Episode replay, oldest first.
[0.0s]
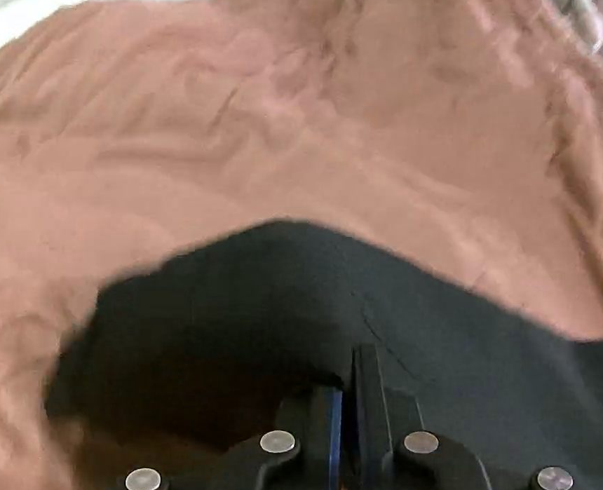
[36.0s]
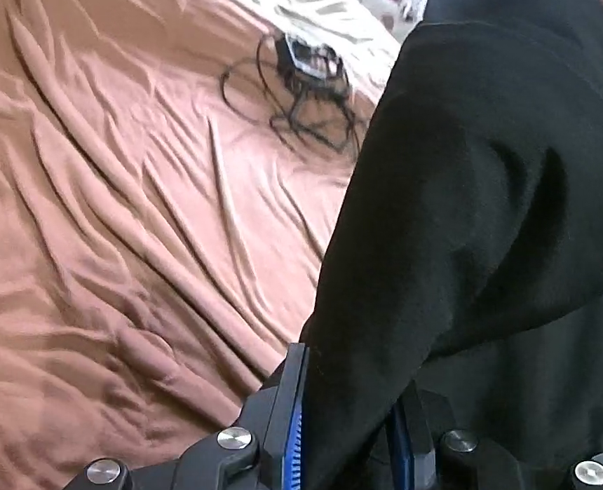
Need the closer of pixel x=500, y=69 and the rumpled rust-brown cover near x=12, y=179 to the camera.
Pixel x=500, y=69.

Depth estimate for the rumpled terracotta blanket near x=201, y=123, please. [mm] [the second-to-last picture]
315 mm.

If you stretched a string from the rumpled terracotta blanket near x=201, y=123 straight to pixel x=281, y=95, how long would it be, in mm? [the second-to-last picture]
93 mm.

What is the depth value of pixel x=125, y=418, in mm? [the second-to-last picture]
160 mm.

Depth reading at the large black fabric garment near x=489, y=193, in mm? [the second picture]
101 mm.

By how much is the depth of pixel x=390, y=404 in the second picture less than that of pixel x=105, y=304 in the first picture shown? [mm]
82 mm.

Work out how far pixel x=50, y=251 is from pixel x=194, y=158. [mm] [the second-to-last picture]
127 mm.

